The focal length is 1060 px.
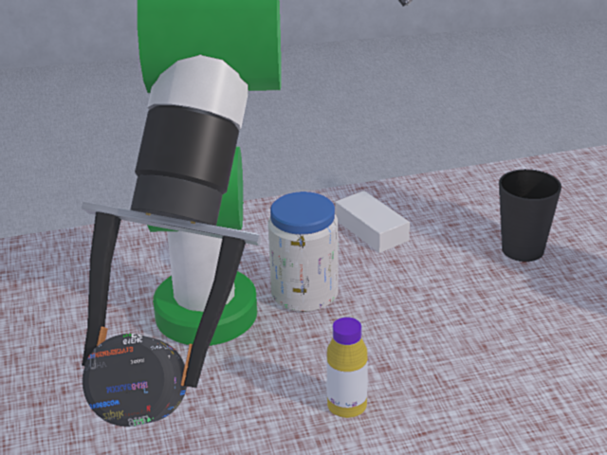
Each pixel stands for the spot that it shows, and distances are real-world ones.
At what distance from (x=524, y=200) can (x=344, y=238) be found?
0.825 ft

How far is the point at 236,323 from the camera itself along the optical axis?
1.231 meters

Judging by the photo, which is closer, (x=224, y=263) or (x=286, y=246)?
(x=224, y=263)

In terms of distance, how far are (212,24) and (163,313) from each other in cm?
53.4

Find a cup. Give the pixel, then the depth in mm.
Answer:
(526, 214), 1317 mm

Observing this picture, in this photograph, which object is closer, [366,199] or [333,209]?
[333,209]

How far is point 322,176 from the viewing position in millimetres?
2952

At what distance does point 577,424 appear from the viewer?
1.113 m

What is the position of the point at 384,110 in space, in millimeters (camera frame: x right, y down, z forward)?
(251, -363, 3288)

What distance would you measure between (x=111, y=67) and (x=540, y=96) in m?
1.430

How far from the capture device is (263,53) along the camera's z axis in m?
0.777

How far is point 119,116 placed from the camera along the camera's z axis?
10.815ft

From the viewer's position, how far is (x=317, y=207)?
1248 millimetres

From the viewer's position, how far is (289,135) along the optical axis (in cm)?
316.5

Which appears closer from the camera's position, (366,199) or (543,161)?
(366,199)

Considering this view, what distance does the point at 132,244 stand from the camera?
4.662 feet

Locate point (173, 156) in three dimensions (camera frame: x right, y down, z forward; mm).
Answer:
(-94, -51, 768)

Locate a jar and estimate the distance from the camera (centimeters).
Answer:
[303, 251], 123.2 centimeters

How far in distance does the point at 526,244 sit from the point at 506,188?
77 millimetres
